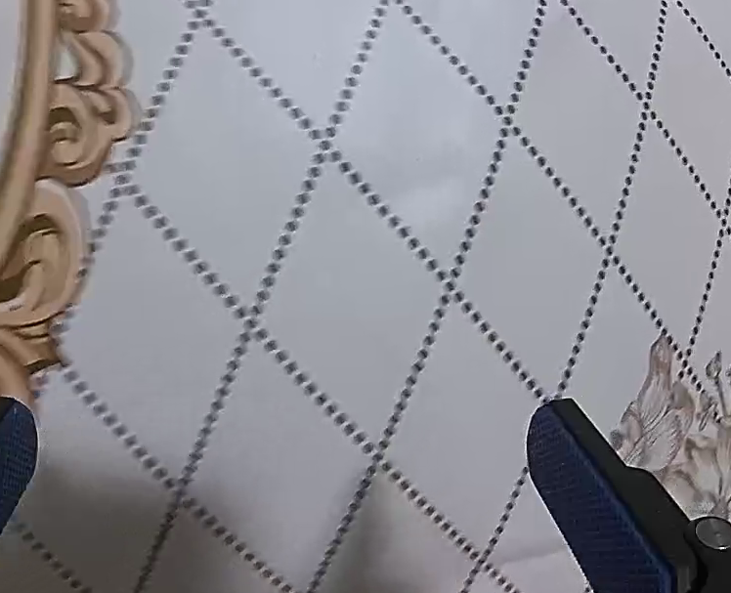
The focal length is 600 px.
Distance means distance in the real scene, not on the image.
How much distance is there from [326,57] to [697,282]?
0.575 ft

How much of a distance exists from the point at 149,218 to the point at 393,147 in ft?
0.276

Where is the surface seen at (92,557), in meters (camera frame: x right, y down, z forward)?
(-0.092, 0.095, 0.184)

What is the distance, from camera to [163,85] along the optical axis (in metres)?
0.181

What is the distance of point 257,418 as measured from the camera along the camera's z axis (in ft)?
0.634

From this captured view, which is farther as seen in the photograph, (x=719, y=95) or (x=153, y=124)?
(x=719, y=95)

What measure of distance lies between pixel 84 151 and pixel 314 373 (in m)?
0.105

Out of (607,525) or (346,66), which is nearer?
(607,525)

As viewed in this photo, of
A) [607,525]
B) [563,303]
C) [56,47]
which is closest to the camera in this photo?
[607,525]

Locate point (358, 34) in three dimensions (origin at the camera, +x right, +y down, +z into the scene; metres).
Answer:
(-0.001, -0.089, 0.194)

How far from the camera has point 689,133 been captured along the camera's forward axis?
224 mm

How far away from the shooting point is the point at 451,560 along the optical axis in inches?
8.27

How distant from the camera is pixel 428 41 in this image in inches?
7.83

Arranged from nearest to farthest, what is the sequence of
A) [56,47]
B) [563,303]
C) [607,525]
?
[607,525] → [56,47] → [563,303]

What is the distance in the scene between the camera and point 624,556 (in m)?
0.080

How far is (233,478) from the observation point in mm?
193

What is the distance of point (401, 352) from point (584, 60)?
133mm

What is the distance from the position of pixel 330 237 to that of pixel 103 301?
7.7 centimetres

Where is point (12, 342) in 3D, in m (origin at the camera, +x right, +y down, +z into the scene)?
(-0.116, 0.018, 0.175)

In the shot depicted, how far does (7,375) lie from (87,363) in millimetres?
30

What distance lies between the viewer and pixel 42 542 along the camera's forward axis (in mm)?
180

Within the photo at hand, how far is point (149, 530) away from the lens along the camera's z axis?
0.188 meters
